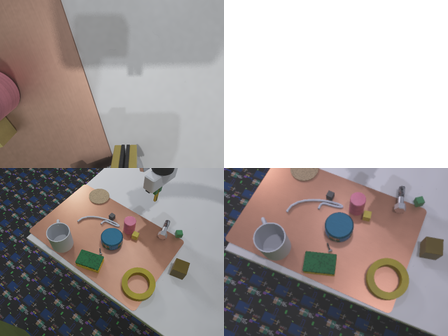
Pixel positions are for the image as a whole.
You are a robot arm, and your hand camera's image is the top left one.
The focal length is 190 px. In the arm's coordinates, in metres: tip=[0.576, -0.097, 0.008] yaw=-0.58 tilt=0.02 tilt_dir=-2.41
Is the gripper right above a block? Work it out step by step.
Block: at (1, 133)
Where the gripper would land: (131, 91)
Offset right in the picture: about -0.129 m
Offset up in the picture: about -0.035 m
Picture right, in the arm's axes = (cos(yaw), sin(yaw)) = (cos(-0.58), sin(-0.58)) = (0.836, -0.548)
Picture up, in the arm's axes = (-sin(yaw), cos(yaw)) = (0.548, 0.836)
Move = offset right * picture right + offset up * picture up = -0.129 * (0.836, -0.548) + (-0.035) * (0.548, 0.836) = (-0.127, 0.041) m
Target = tip + move = (0.576, -0.097) + (-0.127, 0.041) = (0.449, -0.056) m
Distance to move = sqrt((-0.127)^2 + 0.041^2) = 0.133 m
Lined up (within 0.02 m)? 0.133 >= 0.02, so no
